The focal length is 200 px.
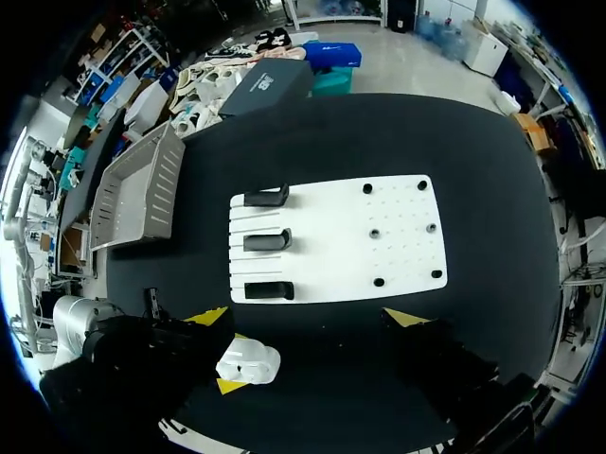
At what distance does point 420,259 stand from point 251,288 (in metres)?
0.217

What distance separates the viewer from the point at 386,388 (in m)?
0.210

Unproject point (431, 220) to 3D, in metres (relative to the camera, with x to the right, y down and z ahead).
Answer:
(0.166, -0.022, 0.230)

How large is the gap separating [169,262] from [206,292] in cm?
10.7

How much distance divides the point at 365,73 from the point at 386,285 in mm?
1802

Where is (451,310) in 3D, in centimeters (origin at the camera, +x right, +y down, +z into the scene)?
(20.1, 10.2, 21.2)

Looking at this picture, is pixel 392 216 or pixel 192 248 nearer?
pixel 392 216

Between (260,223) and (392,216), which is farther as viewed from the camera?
(260,223)

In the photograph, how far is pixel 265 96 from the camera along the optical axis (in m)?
0.496

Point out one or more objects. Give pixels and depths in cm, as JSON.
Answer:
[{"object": "plate", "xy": [331, 209], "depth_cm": 25.7}, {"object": "case", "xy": [248, 361], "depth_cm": 11.5}]

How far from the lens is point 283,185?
0.235 m

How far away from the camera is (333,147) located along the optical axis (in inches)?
11.13

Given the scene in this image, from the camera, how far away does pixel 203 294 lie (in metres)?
0.282

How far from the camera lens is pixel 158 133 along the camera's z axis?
0.977 ft

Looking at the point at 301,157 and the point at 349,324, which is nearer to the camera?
the point at 349,324

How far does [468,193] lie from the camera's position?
0.758 feet

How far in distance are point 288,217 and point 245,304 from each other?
0.455 feet

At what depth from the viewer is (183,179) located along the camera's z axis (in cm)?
33.4
